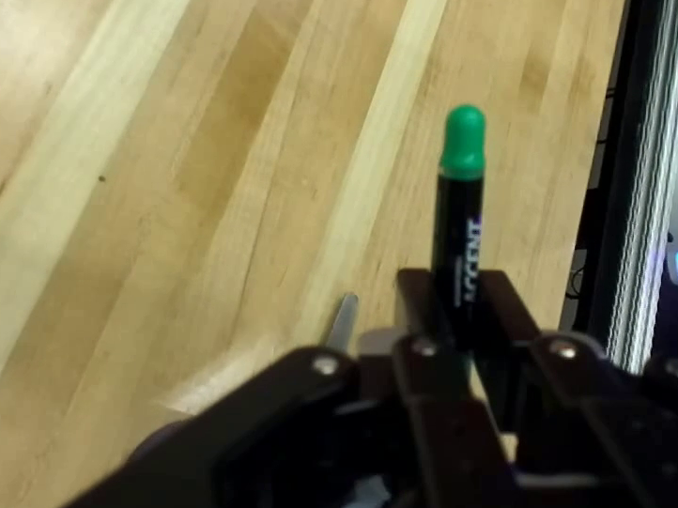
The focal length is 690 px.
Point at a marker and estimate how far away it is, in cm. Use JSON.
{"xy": [463, 159], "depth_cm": 14.5}
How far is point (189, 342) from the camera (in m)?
0.276
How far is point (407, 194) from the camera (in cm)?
36.7
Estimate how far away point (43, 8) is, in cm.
24.9
